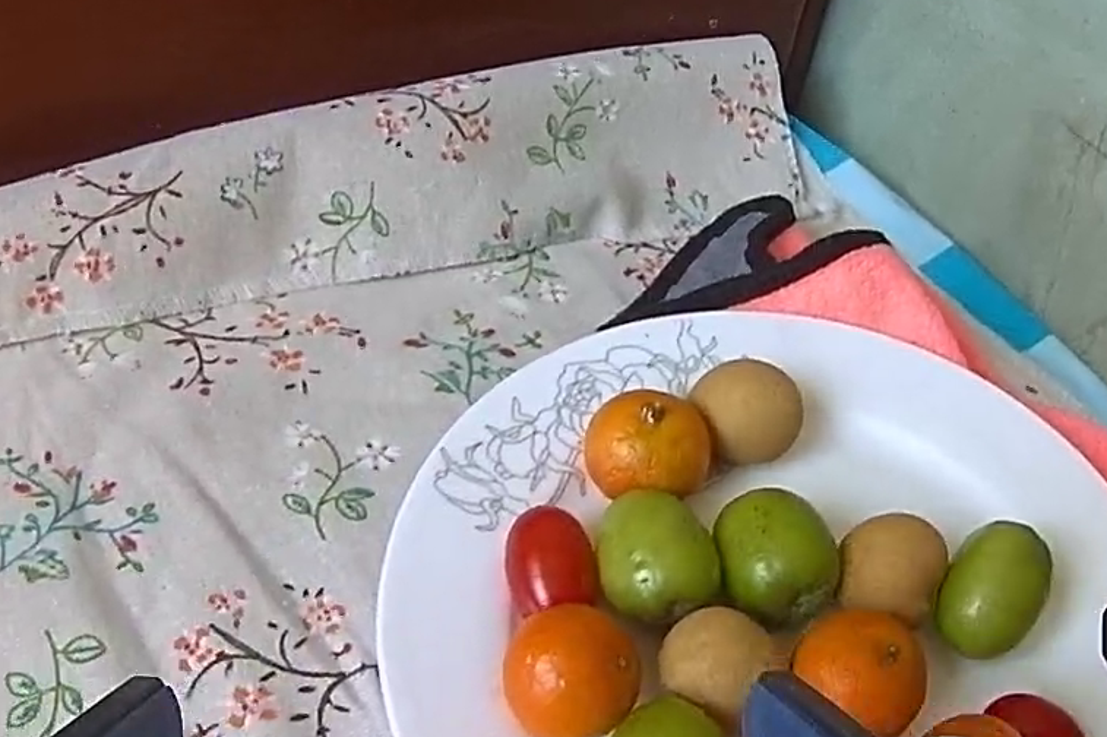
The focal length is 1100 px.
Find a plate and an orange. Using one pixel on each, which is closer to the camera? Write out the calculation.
Plate: at (916, 432), depth ≈ 29.0 cm
Orange: at (575, 670), depth ≈ 21.8 cm
Compare the depths: 21.8 < 29.0
Closer to the camera: orange
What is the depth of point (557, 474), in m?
0.28
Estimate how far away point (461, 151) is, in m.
0.35
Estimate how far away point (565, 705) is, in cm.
21.8
